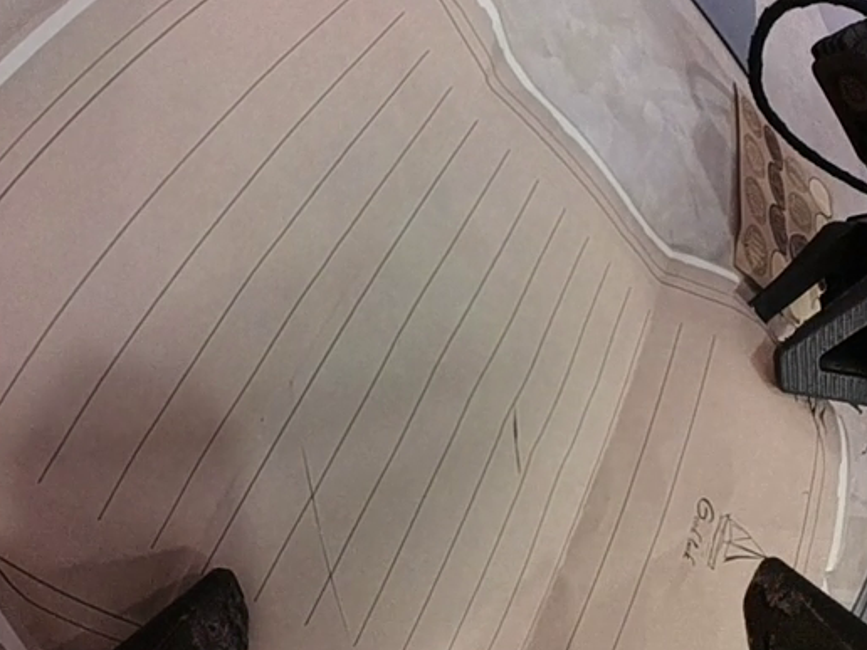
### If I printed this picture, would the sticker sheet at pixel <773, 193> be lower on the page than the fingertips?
no

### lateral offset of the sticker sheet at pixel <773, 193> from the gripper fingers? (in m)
right: 0.150

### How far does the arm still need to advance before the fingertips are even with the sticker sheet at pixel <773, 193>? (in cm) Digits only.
21.8

